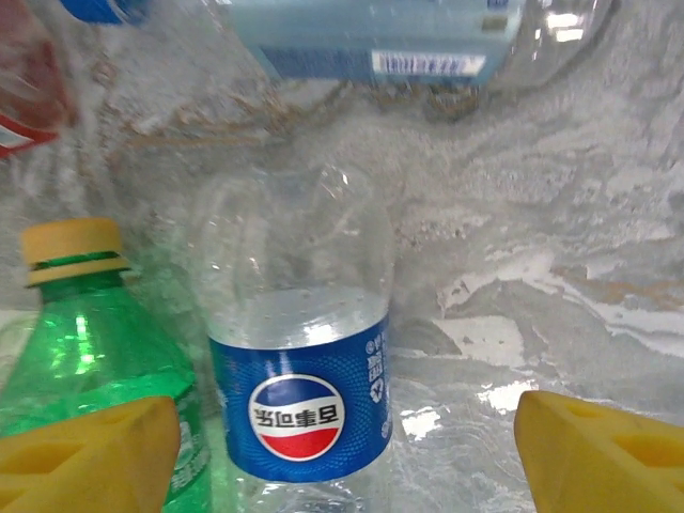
- If a robot wrongly reported which side of the blue-capped bottle @ x=331, y=285 the green bottle @ x=96, y=353 is on, what did it report, left or right?
Options: left | right
- right
- Turn the picture upside down. Is the blue-capped bottle @ x=331, y=285 now to the right or left of the green bottle @ x=96, y=353?
Options: right | left
- left
